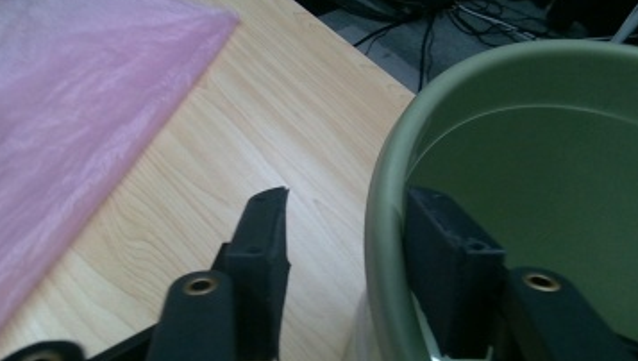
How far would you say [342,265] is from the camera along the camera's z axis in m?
0.311

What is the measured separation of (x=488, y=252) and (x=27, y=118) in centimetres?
42.0

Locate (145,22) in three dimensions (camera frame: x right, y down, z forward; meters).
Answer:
(-0.202, -0.185, 0.453)

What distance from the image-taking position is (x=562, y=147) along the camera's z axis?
191mm

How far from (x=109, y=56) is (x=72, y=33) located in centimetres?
5.9

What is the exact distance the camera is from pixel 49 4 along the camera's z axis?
450 millimetres

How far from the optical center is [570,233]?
202 millimetres

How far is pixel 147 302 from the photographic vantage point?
0.901ft

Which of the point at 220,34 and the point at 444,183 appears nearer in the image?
the point at 444,183

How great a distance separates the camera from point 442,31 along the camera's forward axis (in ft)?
5.485

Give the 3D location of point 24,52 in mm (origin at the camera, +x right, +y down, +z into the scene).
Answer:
(-308, -133, 401)

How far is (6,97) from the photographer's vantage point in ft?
1.199

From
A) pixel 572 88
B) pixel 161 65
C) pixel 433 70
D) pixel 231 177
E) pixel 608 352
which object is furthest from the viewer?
pixel 433 70

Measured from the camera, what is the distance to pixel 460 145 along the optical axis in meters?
0.183

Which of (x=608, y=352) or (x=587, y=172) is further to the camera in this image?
(x=587, y=172)

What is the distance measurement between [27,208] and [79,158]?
57mm

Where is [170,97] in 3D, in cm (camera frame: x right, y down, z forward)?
(-14.9, -8.3, 39.0)

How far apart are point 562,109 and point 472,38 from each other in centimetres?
168.7

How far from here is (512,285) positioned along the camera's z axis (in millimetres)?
65

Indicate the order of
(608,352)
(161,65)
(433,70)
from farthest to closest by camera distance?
(433,70) → (161,65) → (608,352)

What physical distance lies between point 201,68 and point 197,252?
8.47 inches

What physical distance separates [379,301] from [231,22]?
46.0 centimetres

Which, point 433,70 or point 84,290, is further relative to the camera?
point 433,70
